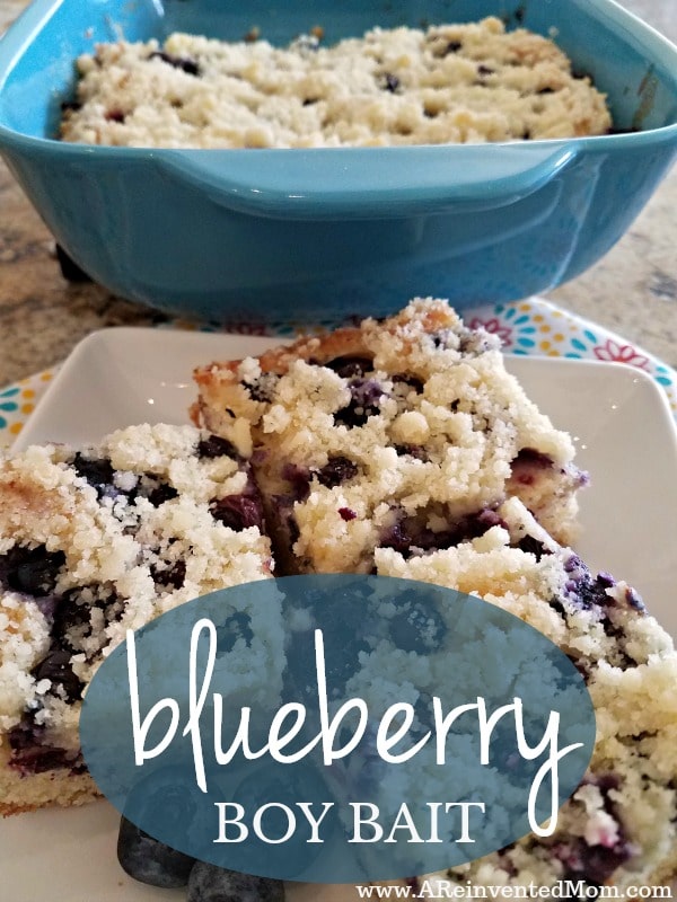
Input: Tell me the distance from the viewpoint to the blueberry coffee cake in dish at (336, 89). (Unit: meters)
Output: Roughly 0.520 meters
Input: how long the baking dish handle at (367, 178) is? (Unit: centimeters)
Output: Roughly 12.7 centimeters
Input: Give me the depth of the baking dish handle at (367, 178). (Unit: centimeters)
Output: Roughly 39.0 centimeters
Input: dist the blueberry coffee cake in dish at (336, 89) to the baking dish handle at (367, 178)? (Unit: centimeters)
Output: Roughly 14.5 centimeters
